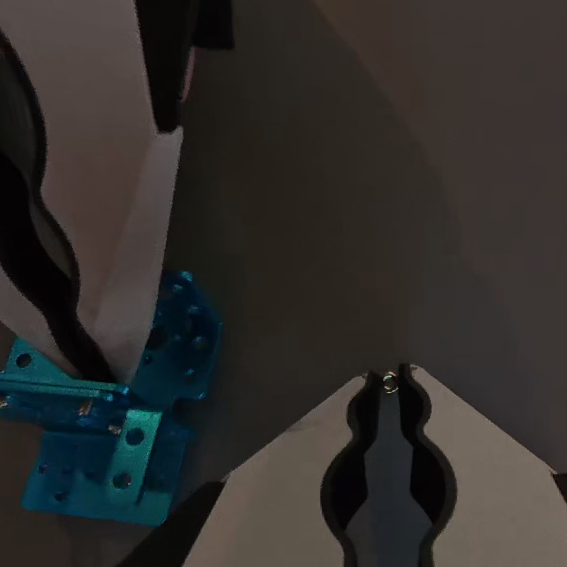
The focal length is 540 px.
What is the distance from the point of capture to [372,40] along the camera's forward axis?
0.594 ft

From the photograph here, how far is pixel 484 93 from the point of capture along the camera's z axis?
0.170 m

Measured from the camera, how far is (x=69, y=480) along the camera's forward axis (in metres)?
0.154

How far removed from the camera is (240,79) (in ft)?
0.609

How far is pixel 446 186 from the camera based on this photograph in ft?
0.542

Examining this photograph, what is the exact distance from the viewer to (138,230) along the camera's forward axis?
12.0 cm

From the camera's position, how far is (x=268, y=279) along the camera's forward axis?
0.551 feet
